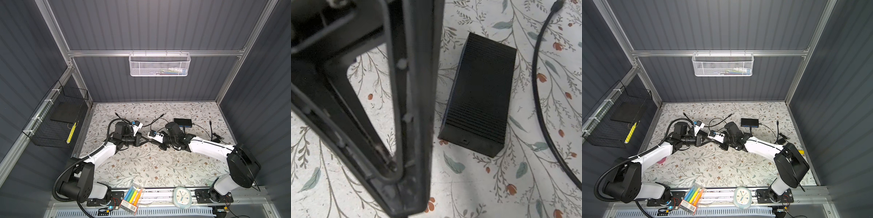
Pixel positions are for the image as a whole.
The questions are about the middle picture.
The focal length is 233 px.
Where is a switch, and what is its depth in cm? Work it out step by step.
Position in the image: (479, 99)
Endpoints: (452, 86), (509, 102)
Size in the image = √((509 − 452)² + (102 − 86)²) = 59 px
Real size ≈ 6.8 cm
Depth = focal length × real size ÷ size in the image = 233 × 6.8 ÷ 59 = 26.9 cm
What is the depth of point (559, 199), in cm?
25.3
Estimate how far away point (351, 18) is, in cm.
6.8
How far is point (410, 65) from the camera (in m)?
0.07
